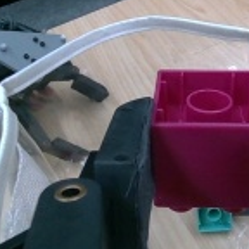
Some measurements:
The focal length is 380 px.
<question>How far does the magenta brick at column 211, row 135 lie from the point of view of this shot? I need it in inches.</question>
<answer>It's about 3.3 inches away.</answer>
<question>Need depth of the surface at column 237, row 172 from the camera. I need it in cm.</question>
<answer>I'd say 8.7 centimetres.</answer>
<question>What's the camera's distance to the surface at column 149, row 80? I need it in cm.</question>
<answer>Close to 46.3 centimetres.</answer>
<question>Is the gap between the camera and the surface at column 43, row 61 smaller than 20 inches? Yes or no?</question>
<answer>Yes.</answer>
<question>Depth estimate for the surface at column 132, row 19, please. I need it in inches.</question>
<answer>Close to 10.7 inches.</answer>
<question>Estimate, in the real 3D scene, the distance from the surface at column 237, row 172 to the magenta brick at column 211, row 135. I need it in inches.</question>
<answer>That's roughly 0.5 inches.</answer>
